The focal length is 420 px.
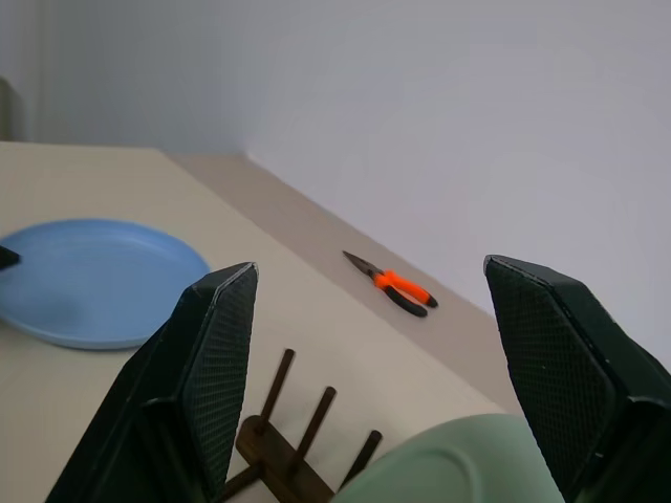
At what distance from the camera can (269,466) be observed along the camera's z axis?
26.8 cm

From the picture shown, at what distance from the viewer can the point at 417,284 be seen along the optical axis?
63.5 cm

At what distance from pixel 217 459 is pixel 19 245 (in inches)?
15.83

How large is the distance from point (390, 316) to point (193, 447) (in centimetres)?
47.5

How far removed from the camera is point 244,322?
0.09 m

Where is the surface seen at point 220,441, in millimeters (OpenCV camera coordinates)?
(-19, 34, 73)

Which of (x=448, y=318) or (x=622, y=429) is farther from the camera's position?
(x=448, y=318)

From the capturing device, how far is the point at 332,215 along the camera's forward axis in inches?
30.19

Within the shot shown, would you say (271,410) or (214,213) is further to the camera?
(214,213)

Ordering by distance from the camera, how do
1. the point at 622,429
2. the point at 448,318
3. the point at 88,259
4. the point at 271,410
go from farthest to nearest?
the point at 448,318, the point at 88,259, the point at 271,410, the point at 622,429

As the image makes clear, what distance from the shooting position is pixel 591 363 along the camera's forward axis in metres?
0.06

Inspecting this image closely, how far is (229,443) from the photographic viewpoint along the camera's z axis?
0.08 metres

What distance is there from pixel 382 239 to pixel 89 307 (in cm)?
47.5

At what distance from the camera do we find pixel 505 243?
600 mm

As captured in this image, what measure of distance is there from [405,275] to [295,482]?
0.43 m

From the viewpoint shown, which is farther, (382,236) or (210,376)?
(382,236)

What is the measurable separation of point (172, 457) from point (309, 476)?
242 mm

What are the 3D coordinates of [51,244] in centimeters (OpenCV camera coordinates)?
(-27.0, -0.6, 39.6)

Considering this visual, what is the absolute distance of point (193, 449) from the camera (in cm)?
6.2

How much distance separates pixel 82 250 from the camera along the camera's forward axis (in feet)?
1.35

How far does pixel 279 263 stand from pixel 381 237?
23.6cm

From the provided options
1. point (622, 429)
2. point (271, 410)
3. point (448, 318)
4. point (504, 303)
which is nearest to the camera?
point (622, 429)

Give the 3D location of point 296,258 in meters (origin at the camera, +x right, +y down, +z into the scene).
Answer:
(-0.047, 0.010, 0.577)
